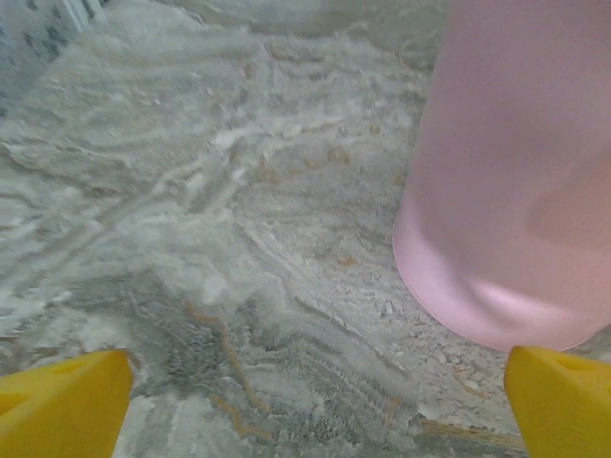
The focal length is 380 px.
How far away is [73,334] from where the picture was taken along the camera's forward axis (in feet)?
0.55

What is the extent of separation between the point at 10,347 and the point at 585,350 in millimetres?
250

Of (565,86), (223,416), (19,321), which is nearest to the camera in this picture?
(565,86)

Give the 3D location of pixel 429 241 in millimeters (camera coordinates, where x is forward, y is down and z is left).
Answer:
(149, 5, -47)

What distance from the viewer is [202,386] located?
0.503 feet

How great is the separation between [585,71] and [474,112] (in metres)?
0.03

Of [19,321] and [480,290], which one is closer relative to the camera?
[480,290]

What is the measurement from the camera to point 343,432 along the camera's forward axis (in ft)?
0.47

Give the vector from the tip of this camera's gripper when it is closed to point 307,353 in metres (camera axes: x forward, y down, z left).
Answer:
(0.067, 0.018, 0.002)

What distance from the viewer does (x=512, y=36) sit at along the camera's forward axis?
8.2cm

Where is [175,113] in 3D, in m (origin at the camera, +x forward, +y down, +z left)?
(0.259, -0.081, 0.094)

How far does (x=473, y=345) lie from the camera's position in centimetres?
16.0

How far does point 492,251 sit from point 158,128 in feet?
0.72

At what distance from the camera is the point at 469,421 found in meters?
0.14

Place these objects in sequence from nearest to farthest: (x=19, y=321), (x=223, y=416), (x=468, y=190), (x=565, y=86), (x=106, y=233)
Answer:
1. (x=565, y=86)
2. (x=468, y=190)
3. (x=223, y=416)
4. (x=19, y=321)
5. (x=106, y=233)

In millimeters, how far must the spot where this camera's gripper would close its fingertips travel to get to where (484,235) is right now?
69

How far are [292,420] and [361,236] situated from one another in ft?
0.30

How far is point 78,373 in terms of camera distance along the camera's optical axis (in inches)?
3.02

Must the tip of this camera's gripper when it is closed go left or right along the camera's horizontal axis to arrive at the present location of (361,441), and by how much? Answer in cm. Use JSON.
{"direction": "right", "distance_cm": 1.8}

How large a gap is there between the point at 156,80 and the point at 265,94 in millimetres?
89

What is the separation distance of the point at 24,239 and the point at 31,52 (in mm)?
248

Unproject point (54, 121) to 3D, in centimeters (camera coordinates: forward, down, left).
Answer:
(25.8, -7.5, 17.8)

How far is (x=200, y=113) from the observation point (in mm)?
258

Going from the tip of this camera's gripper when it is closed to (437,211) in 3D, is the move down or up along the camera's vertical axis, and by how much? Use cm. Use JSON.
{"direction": "up", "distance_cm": 4.2}

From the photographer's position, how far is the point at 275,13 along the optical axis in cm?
34.2

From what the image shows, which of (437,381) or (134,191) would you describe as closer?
(437,381)

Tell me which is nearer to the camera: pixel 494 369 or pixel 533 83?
pixel 533 83
